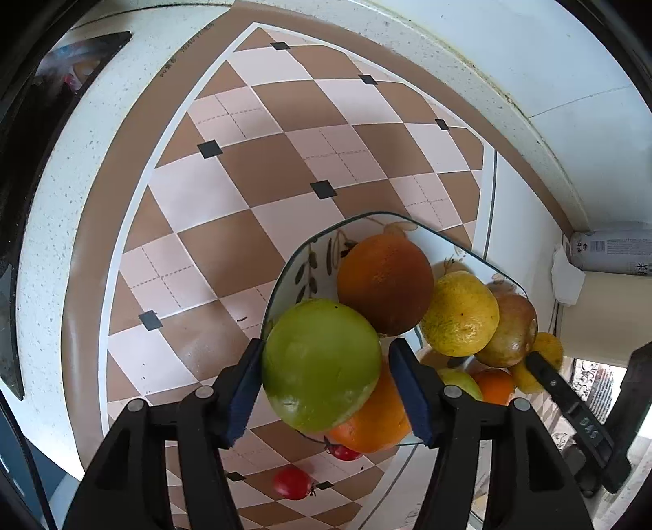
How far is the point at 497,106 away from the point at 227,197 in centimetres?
29.0

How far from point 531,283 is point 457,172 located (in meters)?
0.183

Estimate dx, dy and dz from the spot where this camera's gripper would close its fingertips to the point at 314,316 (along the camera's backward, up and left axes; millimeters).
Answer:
(32, 19, 5)

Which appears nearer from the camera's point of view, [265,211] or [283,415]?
[283,415]

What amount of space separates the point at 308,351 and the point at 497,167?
0.280m

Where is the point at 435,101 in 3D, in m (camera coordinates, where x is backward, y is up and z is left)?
(-0.188, 0.176, -0.108)

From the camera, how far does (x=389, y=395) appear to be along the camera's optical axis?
0.118 m

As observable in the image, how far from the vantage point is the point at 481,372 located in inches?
7.24

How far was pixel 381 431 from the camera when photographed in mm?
116

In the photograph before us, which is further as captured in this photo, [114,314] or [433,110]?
[433,110]

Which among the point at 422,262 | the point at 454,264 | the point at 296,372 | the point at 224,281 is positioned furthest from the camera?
the point at 454,264

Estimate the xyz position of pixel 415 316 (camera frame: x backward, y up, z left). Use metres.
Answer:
(-0.123, -0.021, -0.046)

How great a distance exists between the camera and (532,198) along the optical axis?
0.241 m

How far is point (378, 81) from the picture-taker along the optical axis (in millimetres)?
170

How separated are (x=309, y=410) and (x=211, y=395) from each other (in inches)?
1.50

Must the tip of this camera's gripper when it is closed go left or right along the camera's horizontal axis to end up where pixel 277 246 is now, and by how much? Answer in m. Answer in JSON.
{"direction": "left", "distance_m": 0.032}

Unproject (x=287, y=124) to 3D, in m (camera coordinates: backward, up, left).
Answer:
(-0.152, 0.107, 0.028)

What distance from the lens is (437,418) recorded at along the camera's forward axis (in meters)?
0.062

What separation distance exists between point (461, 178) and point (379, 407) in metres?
0.205

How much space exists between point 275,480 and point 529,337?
0.759ft

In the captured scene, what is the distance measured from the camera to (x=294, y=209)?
157 millimetres

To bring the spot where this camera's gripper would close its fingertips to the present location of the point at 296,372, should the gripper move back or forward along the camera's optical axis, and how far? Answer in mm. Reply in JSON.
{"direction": "back", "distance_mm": 42}

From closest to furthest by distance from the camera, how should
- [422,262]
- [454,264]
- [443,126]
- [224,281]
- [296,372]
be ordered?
[296,372], [422,262], [224,281], [454,264], [443,126]

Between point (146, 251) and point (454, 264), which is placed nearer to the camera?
point (146, 251)

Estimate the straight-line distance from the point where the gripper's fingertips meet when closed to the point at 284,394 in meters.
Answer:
0.046

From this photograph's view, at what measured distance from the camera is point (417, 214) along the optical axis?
183 mm

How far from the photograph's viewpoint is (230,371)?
0.275 ft
